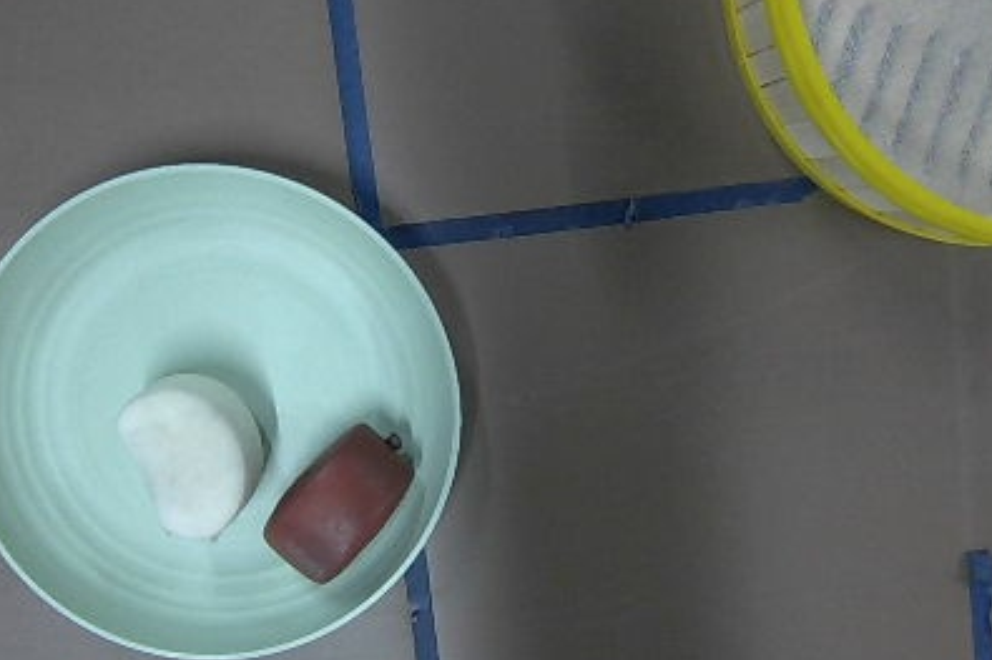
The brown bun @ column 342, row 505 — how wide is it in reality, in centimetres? I'd say 3.6 centimetres.
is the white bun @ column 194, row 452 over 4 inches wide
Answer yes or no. no
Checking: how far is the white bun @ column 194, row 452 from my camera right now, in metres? 0.437 metres.
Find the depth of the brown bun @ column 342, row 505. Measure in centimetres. 44.2 centimetres, roughly.
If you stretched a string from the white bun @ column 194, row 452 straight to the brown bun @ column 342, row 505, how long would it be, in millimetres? Straight line: 58 millimetres.
